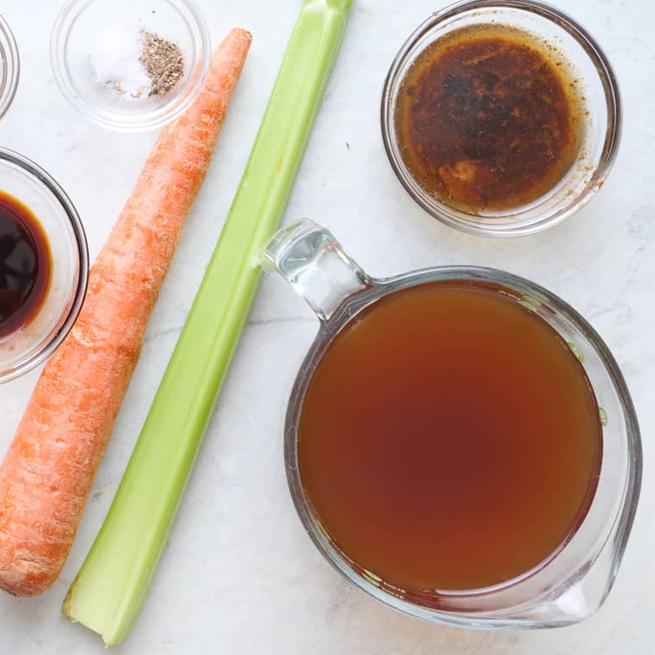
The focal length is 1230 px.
[request] Determine whether the glass measuring cup @ (620, 442) is narrower than 16cm. Yes or no?
[reply] Yes
[request] Roughly how long would you say the carrot @ (98, 353) is, in cm? Round it. Answer in a sentence.
[reply] At its longest, the carrot @ (98, 353) measures roughly 21cm.
[request] From the camera, how far is the carrot @ (98, 353), in cm? Round it. Answer in a sentence.
[reply] From where the picture was taken, the carrot @ (98, 353) is about 42cm away.
[request] Distance of the glass measuring cup @ (620, 442) from the lens, in cm? Round it. Answer in a sentence.
[reply] Along the camera's viewing axis, the glass measuring cup @ (620, 442) is 37cm out.
